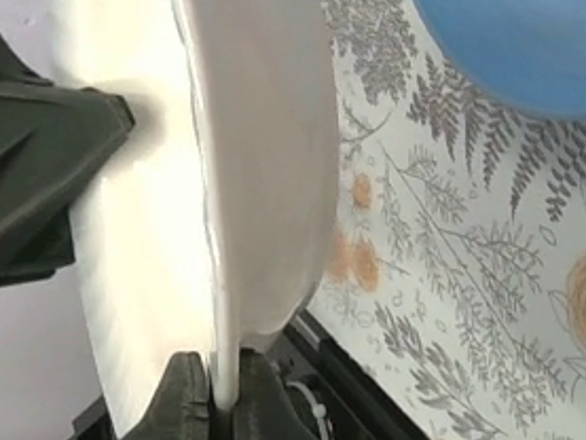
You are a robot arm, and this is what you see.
Which is further into the scene, the spot at (341, 364) or the spot at (513, 428)?
A) the spot at (513, 428)
B) the spot at (341, 364)
B) the spot at (341, 364)

Is it the spot at (451, 430) or the spot at (195, 356) that's farther from the camera?
A) the spot at (451, 430)
B) the spot at (195, 356)
A) the spot at (451, 430)

Does the camera see the spot at (449, 89) from a shorter distance than the spot at (481, 9)?
A) Yes
B) No
B) No

Say the depth of the spot at (487, 405).
A) 35.2 centimeters
B) 75.5 centimeters
C) 16.4 centimeters
D) 7.6 centimeters
A) 35.2 centimeters

I'm wondering how far the spot at (451, 430) is from the spot at (195, 356).
A) 6.8 centimeters
B) 10.7 centimeters
C) 17.0 centimeters
D) 26.9 centimeters
D) 26.9 centimeters

What is the Euclidean distance between the spot at (481, 9) and the spot at (341, 364)?
A) 13.1 centimeters
B) 6.5 centimeters
C) 3.2 centimeters
D) 26.2 centimeters
D) 26.2 centimeters

